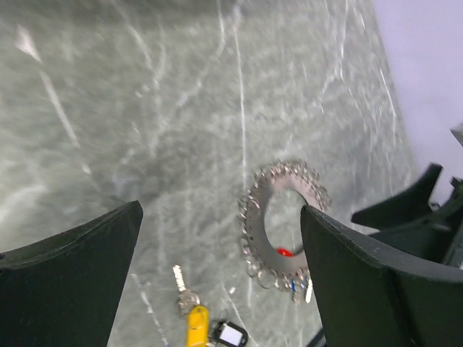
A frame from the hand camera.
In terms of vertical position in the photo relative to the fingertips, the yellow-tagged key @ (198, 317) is further down.
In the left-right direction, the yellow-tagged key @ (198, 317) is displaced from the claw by 2.6cm to the left.
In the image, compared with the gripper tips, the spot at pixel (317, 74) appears higher.
